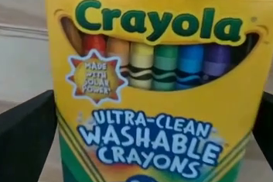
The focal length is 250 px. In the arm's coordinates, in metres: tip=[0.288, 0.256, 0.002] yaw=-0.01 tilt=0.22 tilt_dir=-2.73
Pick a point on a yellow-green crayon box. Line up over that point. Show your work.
Yellow-green crayon box: at (165, 71)
Where the gripper would land: (155, 100)
Error right in the image ≈ 0.005 m
Error up in the image ≈ 0.023 m
Image right, in the arm's axes = (cos(yaw), sin(yaw)) = (cos(-0.01), sin(-0.01)) = (1.000, -0.010)
Image up, in the arm's axes = (-sin(yaw), cos(yaw)) = (0.010, 1.000)
Move = error right × image right + error up × image up = 0.005 × (1.000, -0.010) + 0.023 × (0.010, 1.000) = (0.005, 0.023) m
New position = tip + move = (0.288, 0.256) + (0.005, 0.023) = (0.293, 0.279) m
Distance to move = √(0.005² + 0.023²) = 0.024 m
Lined up before the move (within 0.02 m)? 0.024 ≥ 0.02, so no
